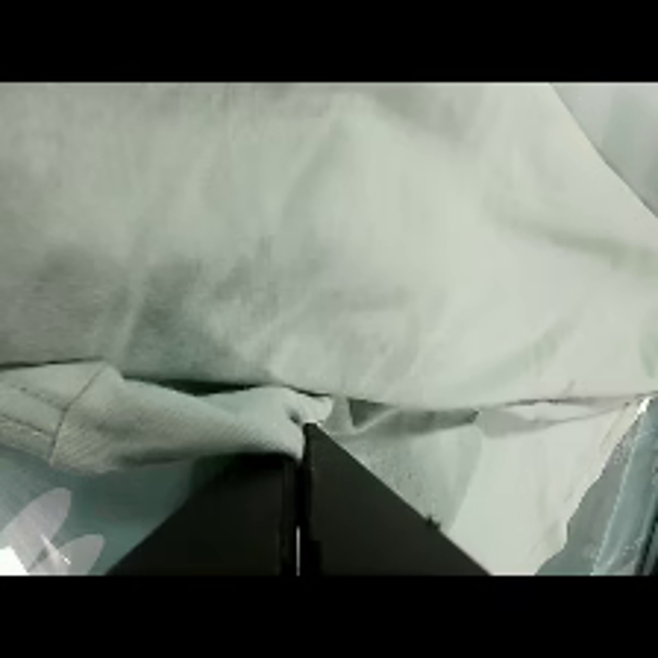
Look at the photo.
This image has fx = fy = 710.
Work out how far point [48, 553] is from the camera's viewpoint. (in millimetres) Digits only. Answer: 179
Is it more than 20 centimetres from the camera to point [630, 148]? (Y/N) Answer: Y
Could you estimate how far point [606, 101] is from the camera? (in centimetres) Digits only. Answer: 33.7
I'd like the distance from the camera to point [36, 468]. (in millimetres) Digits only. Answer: 171
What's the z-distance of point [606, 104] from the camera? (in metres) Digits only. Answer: 0.338
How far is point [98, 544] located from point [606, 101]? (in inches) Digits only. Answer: 11.8
